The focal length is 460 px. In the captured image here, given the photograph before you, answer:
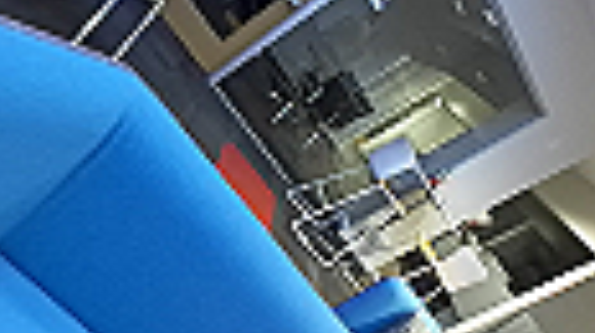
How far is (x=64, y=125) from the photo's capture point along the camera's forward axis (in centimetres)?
61.3

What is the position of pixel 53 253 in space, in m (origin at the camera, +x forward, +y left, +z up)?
(0.716, 0.388, -0.139)

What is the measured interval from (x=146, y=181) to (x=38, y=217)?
177 millimetres

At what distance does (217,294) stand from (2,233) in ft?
1.14

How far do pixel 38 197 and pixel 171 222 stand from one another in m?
0.20

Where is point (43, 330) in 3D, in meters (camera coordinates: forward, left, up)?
(0.667, 0.383, -0.247)

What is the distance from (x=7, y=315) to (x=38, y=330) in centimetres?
5.0

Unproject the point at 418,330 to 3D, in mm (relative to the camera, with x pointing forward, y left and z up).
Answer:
(1638, -441, -600)

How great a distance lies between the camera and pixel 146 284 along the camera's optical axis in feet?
2.44

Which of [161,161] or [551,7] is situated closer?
[161,161]

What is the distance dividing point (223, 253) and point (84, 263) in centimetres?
22.2

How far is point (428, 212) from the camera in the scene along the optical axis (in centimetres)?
355.0

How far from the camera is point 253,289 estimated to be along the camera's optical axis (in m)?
0.77

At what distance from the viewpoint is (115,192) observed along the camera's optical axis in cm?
70.9

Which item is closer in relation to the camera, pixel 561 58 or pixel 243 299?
pixel 243 299

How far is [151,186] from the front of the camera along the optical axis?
0.71m

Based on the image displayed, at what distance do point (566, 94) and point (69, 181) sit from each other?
363.2 centimetres

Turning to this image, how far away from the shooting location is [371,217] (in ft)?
11.96

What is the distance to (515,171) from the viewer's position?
12.174 ft

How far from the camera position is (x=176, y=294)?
75.2 cm

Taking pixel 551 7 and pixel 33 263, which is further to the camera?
pixel 551 7
